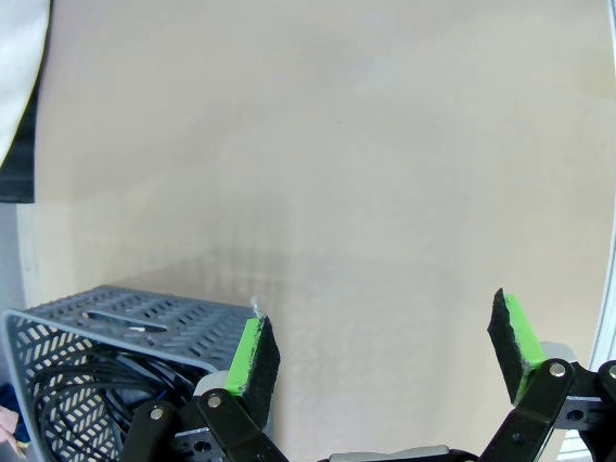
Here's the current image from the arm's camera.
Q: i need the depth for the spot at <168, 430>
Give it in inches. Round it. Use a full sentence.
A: The spot at <168, 430> lies at roughly 3 inches from the camera.
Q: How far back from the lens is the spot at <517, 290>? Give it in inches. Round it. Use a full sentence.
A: Looking through the camera, the spot at <517, 290> is about 12 inches away.
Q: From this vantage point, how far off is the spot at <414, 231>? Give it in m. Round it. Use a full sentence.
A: The spot at <414, 231> appears at a camera distance of 0.31 metres.
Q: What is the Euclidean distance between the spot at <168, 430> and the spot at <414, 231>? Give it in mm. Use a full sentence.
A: distance from the spot at <168, 430> to the spot at <414, 231> is roughly 262 millimetres
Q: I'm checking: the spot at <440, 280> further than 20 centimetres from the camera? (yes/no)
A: yes
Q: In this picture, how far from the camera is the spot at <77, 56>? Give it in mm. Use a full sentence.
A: The range from the camera to the spot at <77, 56> is 345 millimetres.
